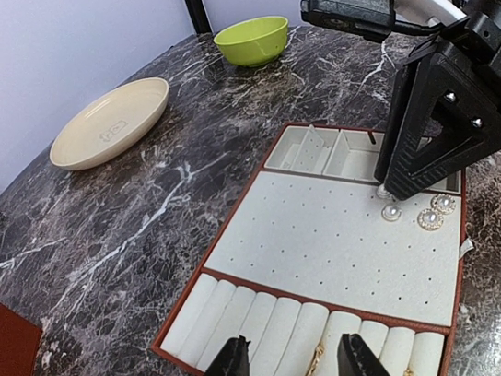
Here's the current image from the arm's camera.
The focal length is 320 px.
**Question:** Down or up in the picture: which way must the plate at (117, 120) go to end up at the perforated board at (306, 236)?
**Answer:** down

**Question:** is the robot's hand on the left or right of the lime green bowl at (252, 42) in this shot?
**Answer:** right

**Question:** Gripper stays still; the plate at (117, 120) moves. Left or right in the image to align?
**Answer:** right

